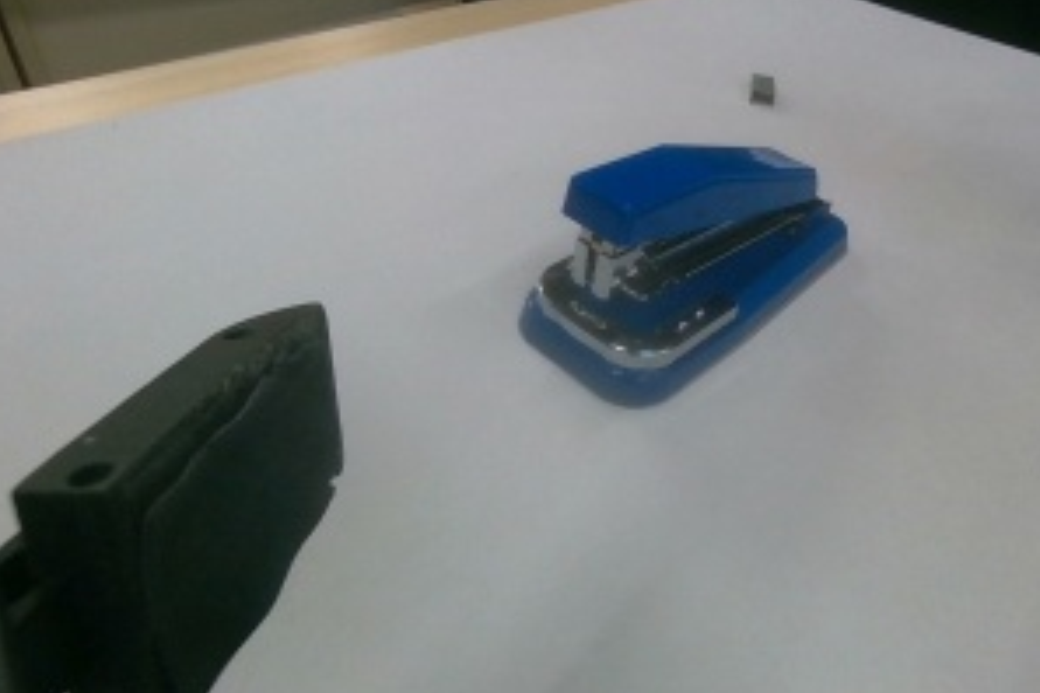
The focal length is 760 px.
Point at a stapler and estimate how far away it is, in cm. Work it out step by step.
Pixel: (712, 236)
Opposite edges: (539, 349), (786, 158)
Span in pixels = √((786 − 539)² + (349 − 158)²) = 312 px
Actual span ≈ 10.7 cm
Distance = focal length × actual span ÷ span in pixels = 760 × 10.7 ÷ 312 = 26.1 cm
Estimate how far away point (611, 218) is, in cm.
20.3
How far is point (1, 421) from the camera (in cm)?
19.8
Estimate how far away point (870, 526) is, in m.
0.198
